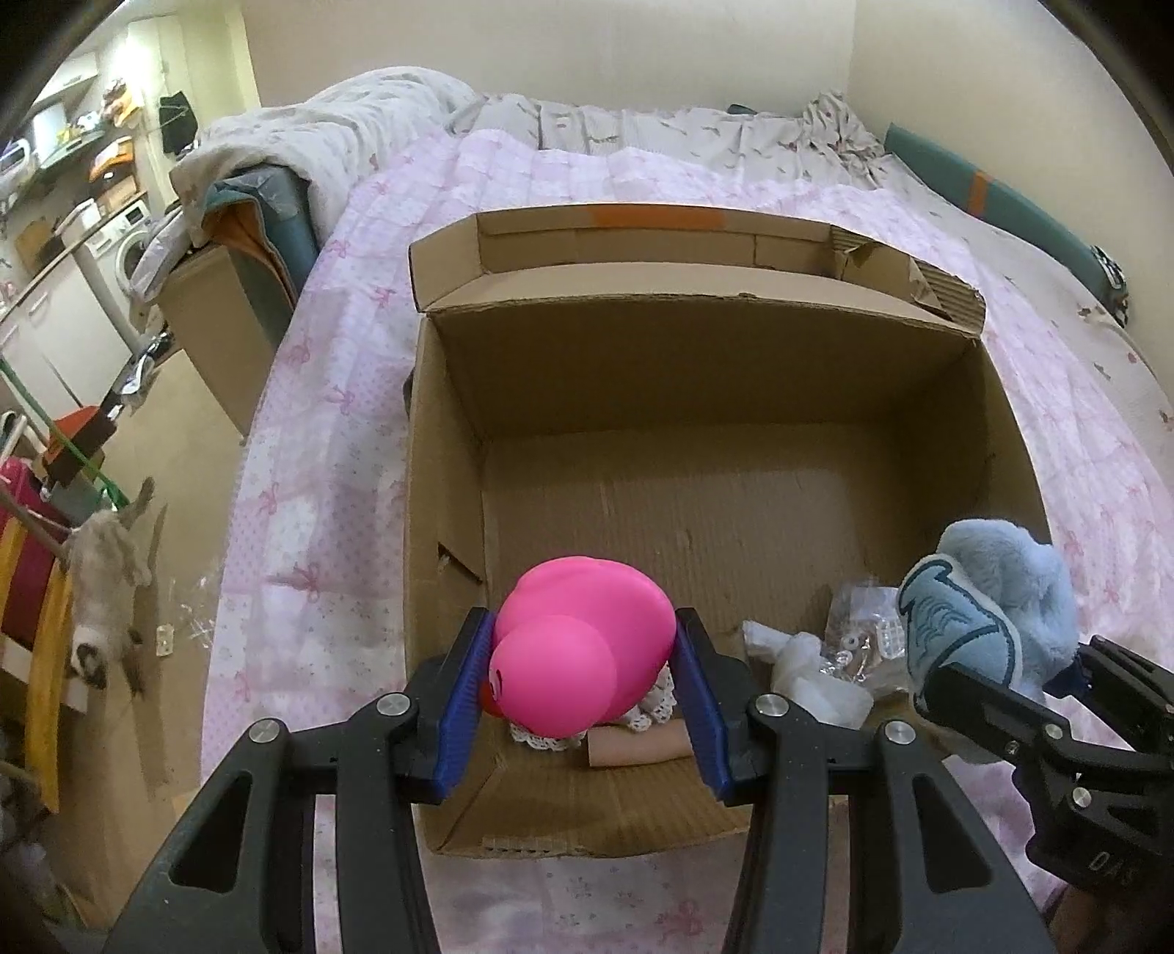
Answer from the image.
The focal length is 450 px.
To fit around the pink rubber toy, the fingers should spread 4.2 cm.
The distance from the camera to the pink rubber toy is 9.6 cm.
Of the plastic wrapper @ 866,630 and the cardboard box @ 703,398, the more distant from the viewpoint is the cardboard box.
